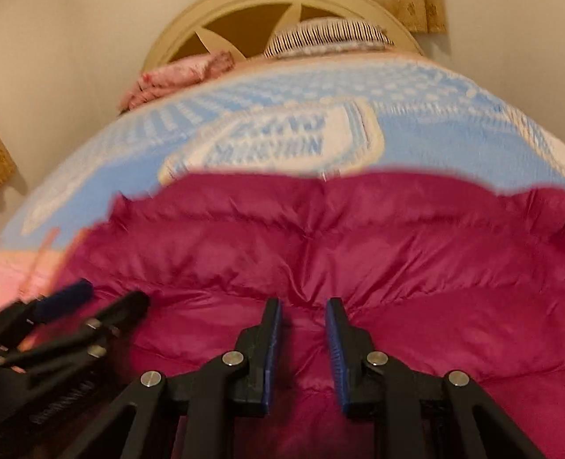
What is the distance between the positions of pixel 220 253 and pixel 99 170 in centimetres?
54.9

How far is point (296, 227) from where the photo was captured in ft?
0.508

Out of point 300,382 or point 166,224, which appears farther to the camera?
point 166,224

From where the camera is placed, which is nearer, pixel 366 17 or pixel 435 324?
pixel 435 324

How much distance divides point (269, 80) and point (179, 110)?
11.21 inches

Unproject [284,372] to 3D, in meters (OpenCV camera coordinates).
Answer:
(0.000, 0.057, 0.100)

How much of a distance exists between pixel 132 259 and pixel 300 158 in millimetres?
230

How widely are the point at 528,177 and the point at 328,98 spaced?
39.5 cm

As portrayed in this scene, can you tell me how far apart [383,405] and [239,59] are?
1.726 metres

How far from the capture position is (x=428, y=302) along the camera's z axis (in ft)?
0.350

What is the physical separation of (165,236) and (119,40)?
80.34 inches

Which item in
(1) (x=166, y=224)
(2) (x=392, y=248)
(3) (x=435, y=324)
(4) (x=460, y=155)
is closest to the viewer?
(3) (x=435, y=324)

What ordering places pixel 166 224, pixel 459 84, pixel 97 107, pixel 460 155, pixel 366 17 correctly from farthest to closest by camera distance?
pixel 97 107
pixel 366 17
pixel 459 84
pixel 460 155
pixel 166 224

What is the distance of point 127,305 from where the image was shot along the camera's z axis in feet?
0.421

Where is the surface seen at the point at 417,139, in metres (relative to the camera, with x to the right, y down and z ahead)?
(0.173, -0.119, 0.310)

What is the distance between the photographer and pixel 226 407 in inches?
2.23

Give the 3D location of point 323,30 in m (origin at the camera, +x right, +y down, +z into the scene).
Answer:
(0.174, -0.944, 1.031)

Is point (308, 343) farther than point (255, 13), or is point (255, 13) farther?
point (255, 13)

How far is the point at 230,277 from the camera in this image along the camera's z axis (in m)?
0.139

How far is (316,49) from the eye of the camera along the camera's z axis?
1.043 meters

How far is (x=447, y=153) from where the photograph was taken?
27.5 cm

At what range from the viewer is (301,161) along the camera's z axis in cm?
32.1

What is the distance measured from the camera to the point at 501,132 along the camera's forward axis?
0.984 feet
